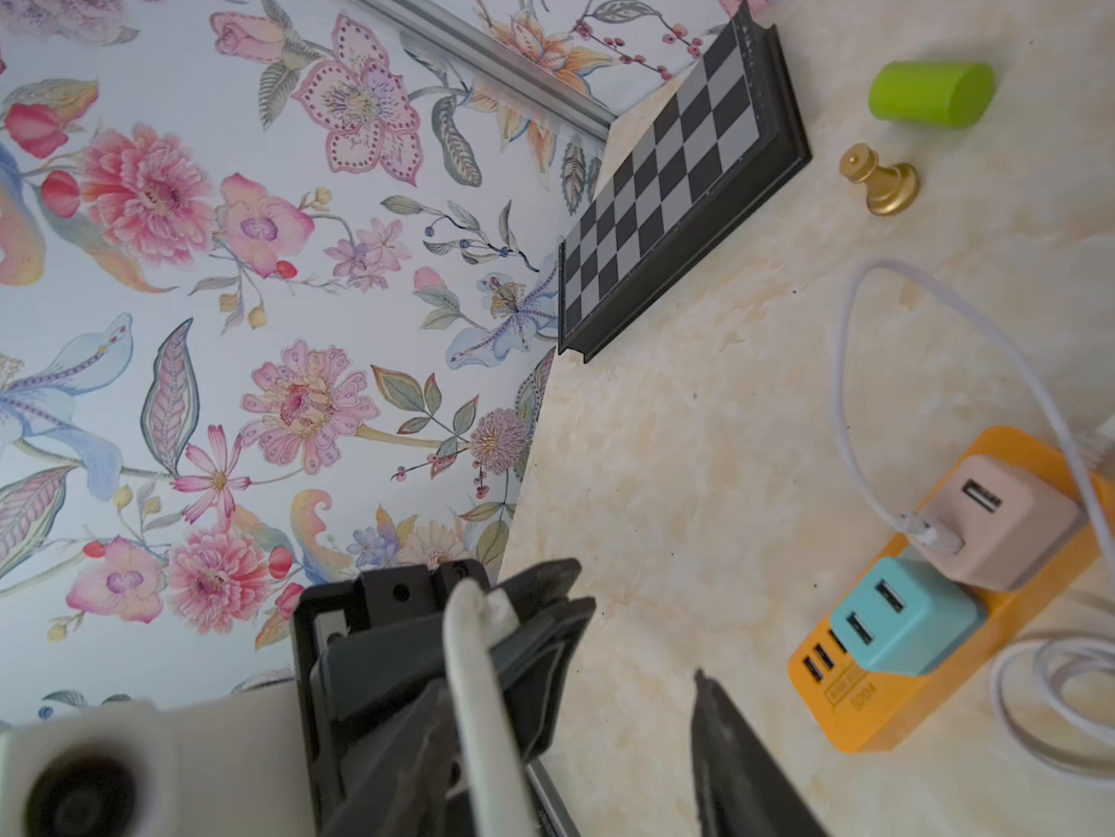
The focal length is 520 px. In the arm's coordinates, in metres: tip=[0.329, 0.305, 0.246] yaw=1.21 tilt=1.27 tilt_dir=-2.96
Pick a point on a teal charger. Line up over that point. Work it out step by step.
Teal charger: at (904, 619)
Going straight down, the gripper lands at: (1091, 727)
Offset right in the image ≈ -0.018 m
Offset up in the image ≈ 0.033 m
Image right, in the arm's axes = (cos(yaw), sin(yaw)) = (cos(1.21), sin(1.21)) = (0.353, 0.936)
Image up, in the arm's axes = (-sin(yaw), cos(yaw)) = (-0.936, 0.353)
Move = offset right × image right + offset up × image up = -0.018 × (0.353, 0.936) + 0.033 × (-0.936, 0.353) = (-0.037, -0.005) m
New position = tip + move = (0.329, 0.305) + (-0.037, -0.005) = (0.292, 0.300) m
Distance to move = √((-0.037)² + (-0.005)²) = 0.037 m
Lined up before the move (within 0.02 m)? 0.037 ≥ 0.02, so no
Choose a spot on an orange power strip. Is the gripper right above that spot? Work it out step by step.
Orange power strip: at (868, 708)
Going straight down, the gripper lands at: (1091, 727)
Offset right in the image ≈ -0.068 m
Offset up in the image ≈ 0.007 m
Image right, in the arm's axes = (cos(yaw), sin(yaw)) = (cos(1.21), sin(1.21)) = (0.353, 0.936)
Image up, in the arm's axes = (-sin(yaw), cos(yaw)) = (-0.936, 0.353)
Move = offset right × image right + offset up × image up = -0.068 × (0.353, 0.936) + 0.007 × (-0.936, 0.353) = (-0.031, -0.061) m
New position = tip + move = (0.329, 0.305) + (-0.031, -0.061) = (0.298, 0.244) m
Distance to move = √((-0.031)² + (-0.061)²) = 0.068 m
Lined up (within 0.02 m)? 0.068 ≥ 0.02, so no
